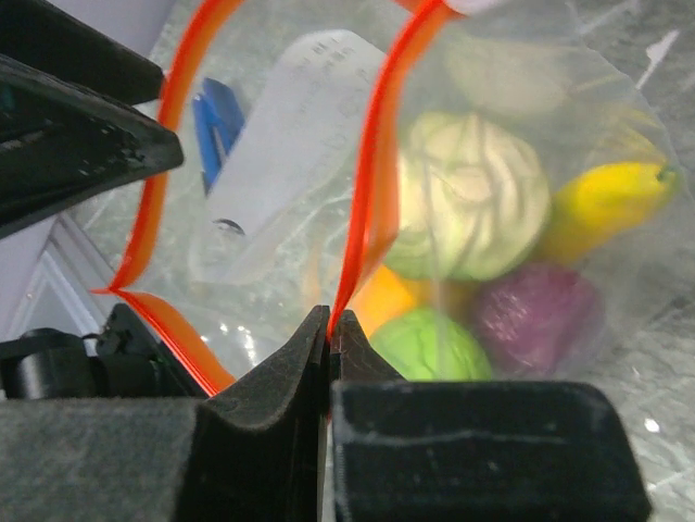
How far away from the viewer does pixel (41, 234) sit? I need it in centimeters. Looks like 63.5 cm.
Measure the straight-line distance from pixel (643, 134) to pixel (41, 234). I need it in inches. It's about 27.2 in.
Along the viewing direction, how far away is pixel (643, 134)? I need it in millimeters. Roughly 285 mm from the viewpoint.
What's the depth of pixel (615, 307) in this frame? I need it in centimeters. The depth is 28.4 cm.
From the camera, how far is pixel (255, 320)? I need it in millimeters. 435 mm.
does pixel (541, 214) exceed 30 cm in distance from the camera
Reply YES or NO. NO
